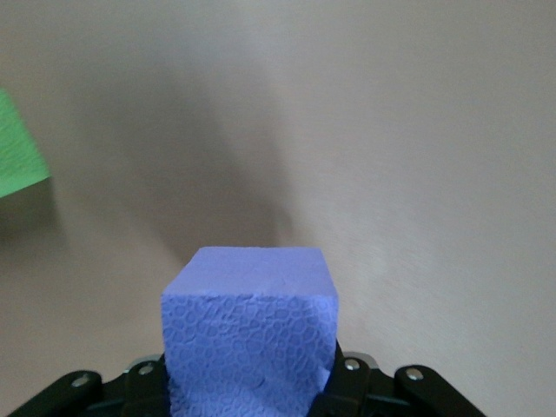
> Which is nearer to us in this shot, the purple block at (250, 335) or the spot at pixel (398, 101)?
The purple block at (250, 335).
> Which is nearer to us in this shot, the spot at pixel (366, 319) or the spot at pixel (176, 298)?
The spot at pixel (176, 298).
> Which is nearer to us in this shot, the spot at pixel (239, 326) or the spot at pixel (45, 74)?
The spot at pixel (239, 326).
